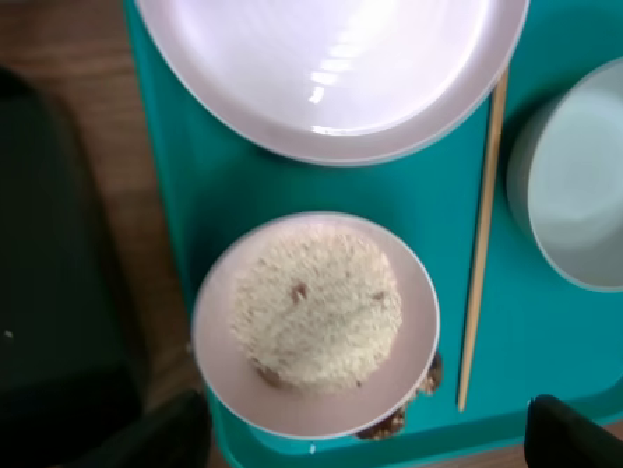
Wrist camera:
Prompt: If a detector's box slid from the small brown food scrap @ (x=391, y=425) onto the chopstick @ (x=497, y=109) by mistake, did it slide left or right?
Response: right

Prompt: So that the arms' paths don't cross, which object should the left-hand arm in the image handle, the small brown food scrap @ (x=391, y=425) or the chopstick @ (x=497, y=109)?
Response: the small brown food scrap

